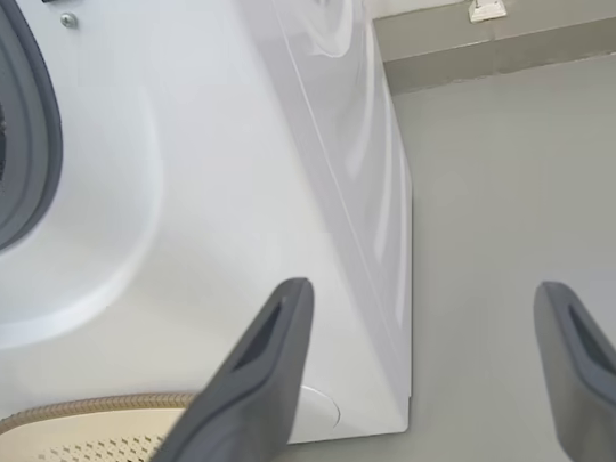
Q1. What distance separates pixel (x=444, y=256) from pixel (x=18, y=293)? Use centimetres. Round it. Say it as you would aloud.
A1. Forty-five centimetres.

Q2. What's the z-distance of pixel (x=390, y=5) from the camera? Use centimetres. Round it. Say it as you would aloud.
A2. One hundred eight centimetres.

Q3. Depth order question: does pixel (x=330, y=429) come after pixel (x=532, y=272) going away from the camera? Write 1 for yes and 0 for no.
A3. 0

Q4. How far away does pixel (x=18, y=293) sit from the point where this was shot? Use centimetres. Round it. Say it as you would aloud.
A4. Forty-eight centimetres.

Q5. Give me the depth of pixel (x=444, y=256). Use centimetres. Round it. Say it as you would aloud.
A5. Sixty-nine centimetres.

